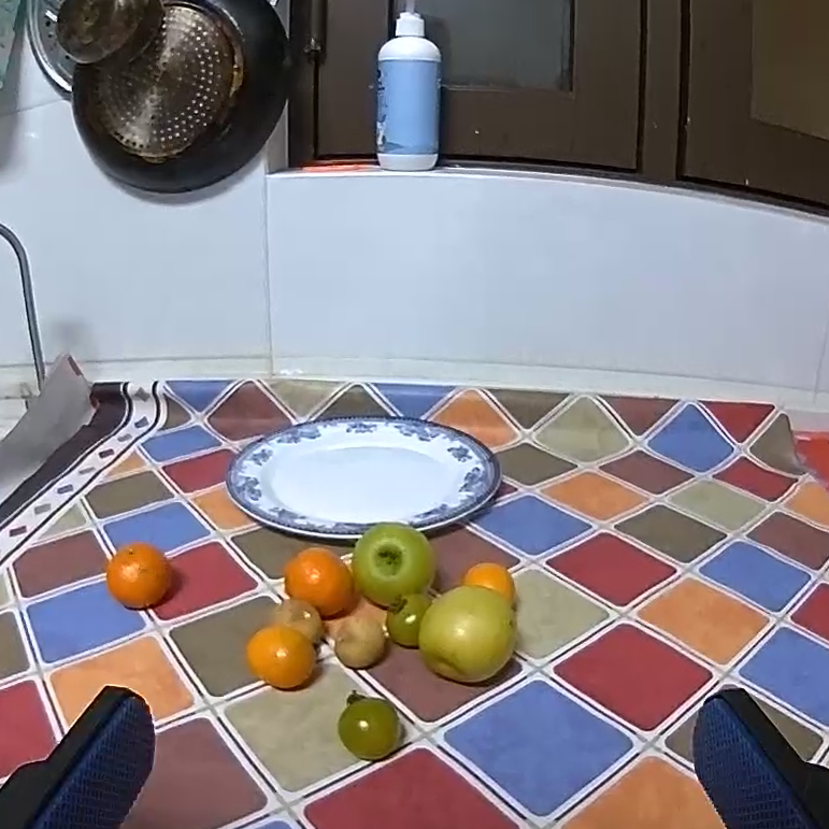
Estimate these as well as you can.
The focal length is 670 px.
With image rows numbered from the top starting at zero, is the row number of the soap bottle located at (410,88) larger than that of the yellow-green apple located at (468,632)?
Answer:
No.
Measuring in pixels up from the bottom edge of the photo, is the green apple located at (392,562) at a greater height than the soap bottle located at (410,88)?
Answer:
No.
